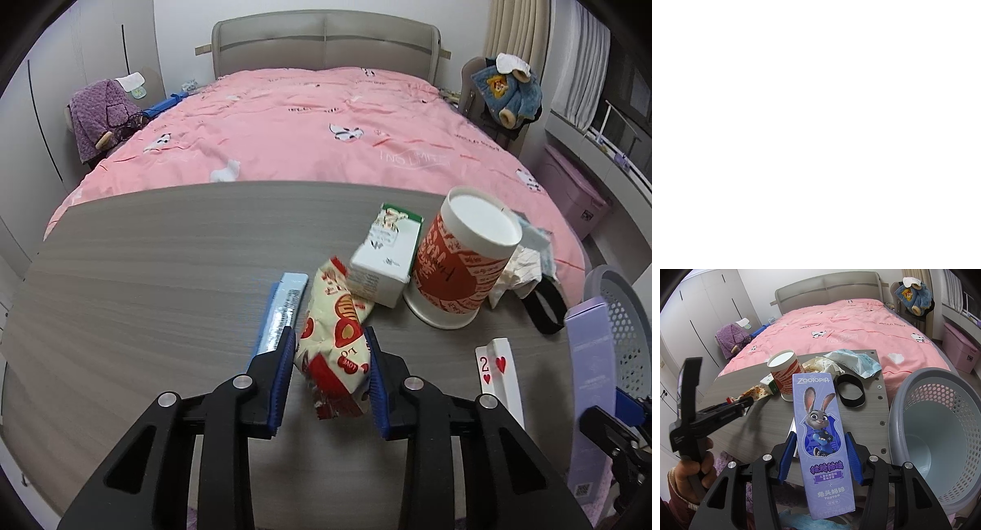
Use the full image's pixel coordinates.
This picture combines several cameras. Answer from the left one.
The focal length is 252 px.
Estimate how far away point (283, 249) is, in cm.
20.5
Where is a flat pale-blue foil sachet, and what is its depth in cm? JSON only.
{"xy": [281, 314], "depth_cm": 16.6}
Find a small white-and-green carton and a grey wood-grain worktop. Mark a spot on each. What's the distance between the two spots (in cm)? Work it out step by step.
Small white-and-green carton: at (388, 257), depth ≈ 16.1 cm
Grey wood-grain worktop: at (142, 286), depth ≈ 18.0 cm
Offset across the image ≈ 20.4 cm
Depth offset = 18.0 − 16.1 = 1.9 cm
Distance = √(offset across the image² + depth offset²) = √(20.4² + 1.9²) = 20.5 cm
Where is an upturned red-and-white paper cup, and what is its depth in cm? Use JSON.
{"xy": [464, 261], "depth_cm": 12.4}
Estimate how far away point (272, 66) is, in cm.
140.5
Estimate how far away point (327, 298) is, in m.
0.125
